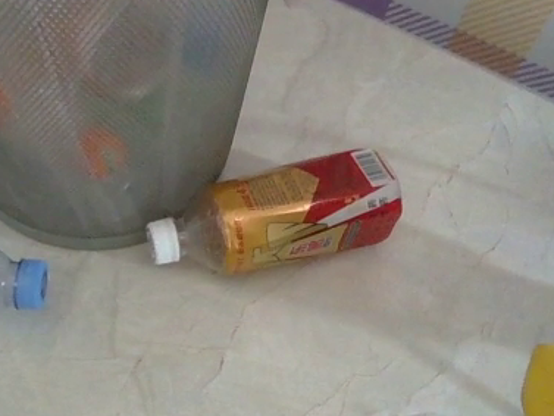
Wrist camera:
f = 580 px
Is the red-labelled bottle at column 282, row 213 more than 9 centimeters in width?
No
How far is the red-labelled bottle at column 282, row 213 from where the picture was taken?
39.2 centimeters
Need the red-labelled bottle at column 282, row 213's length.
18.1 centimeters
